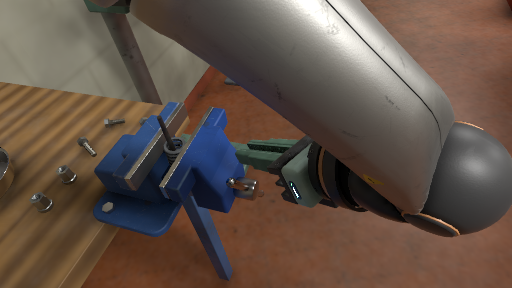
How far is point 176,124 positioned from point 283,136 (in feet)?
4.511

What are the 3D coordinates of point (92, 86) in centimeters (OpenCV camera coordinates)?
(-67.1, -23.6, 127.1)

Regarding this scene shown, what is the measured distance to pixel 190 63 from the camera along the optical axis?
6.456 feet

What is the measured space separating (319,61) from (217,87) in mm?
2124

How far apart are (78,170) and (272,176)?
1128mm

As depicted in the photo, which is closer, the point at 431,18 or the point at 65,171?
the point at 65,171

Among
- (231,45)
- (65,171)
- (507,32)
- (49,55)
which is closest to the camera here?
(231,45)

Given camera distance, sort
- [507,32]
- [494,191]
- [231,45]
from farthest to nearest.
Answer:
1. [507,32]
2. [494,191]
3. [231,45]

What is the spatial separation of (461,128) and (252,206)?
135.8cm

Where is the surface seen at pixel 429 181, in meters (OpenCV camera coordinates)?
(0.088, 0.019, 0.157)

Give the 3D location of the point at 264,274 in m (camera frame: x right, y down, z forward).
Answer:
(0.035, 0.532, 1.262)

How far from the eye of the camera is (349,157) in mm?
149

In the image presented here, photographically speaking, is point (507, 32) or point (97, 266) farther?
point (507, 32)

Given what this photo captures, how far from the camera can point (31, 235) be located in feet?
1.540

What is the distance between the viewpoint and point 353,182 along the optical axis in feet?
0.698

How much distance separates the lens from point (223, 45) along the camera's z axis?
112 mm

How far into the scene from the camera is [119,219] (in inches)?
17.96

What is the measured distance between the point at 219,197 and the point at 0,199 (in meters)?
0.407

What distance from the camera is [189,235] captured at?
1417 millimetres

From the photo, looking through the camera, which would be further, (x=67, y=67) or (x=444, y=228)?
(x=67, y=67)

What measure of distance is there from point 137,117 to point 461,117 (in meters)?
1.792

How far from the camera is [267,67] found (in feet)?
0.379

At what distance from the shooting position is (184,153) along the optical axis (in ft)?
1.251
